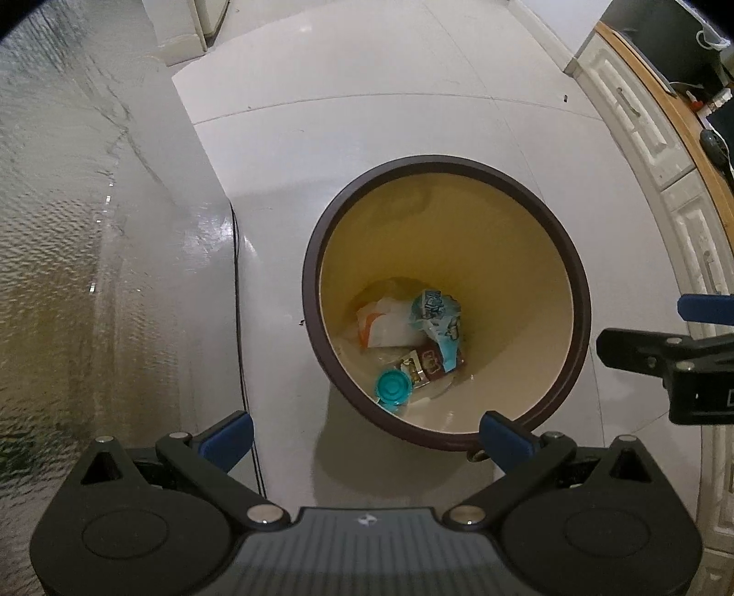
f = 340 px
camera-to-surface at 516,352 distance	36.8 cm
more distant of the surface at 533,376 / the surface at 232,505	The surface at 533,376
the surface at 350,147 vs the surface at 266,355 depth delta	7.5 cm
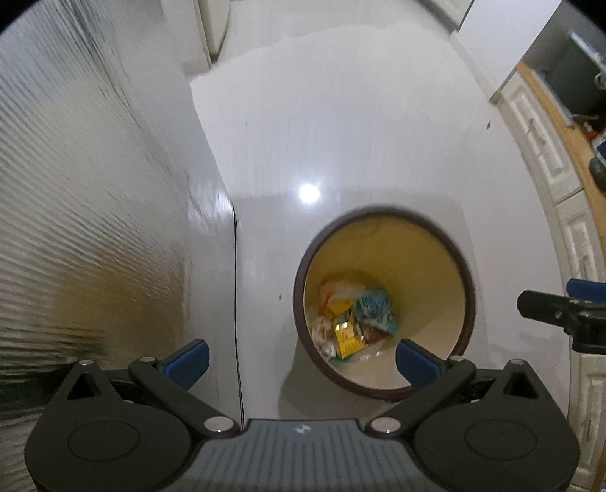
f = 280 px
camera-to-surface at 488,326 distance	60.0 cm
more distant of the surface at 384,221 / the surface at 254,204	The surface at 254,204
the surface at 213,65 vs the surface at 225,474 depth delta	68.8 cm
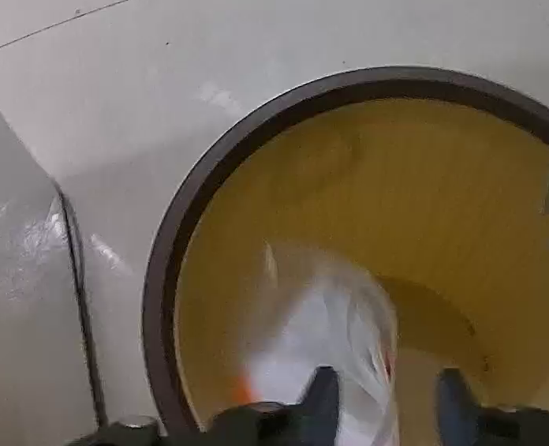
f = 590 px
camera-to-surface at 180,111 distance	61.9 cm
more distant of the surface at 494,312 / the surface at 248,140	The surface at 494,312
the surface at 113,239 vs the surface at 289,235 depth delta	19.0 cm
